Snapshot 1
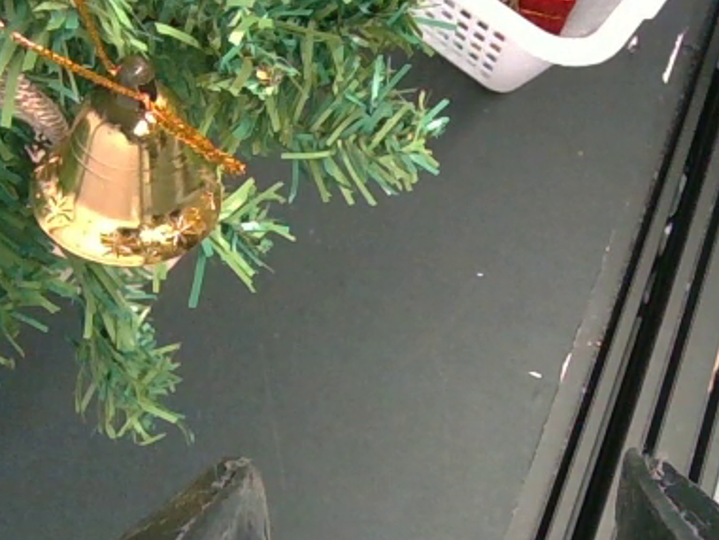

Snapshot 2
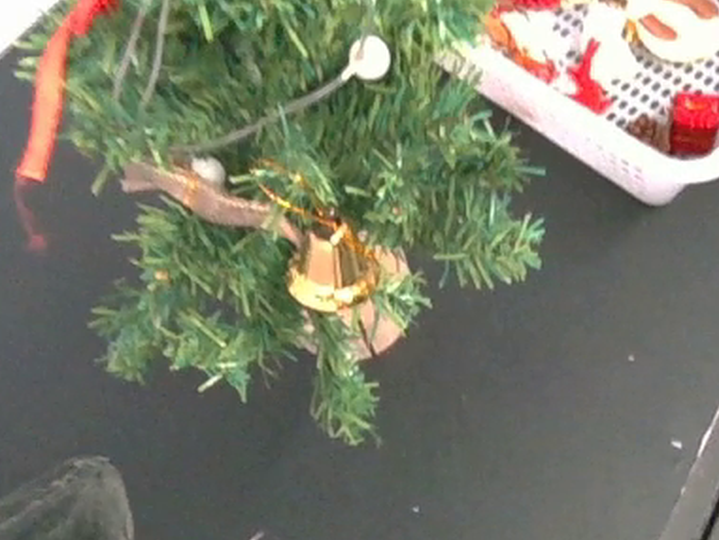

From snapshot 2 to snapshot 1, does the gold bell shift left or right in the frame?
left
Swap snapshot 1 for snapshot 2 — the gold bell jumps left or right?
right
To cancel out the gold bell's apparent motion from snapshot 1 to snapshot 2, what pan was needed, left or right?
right
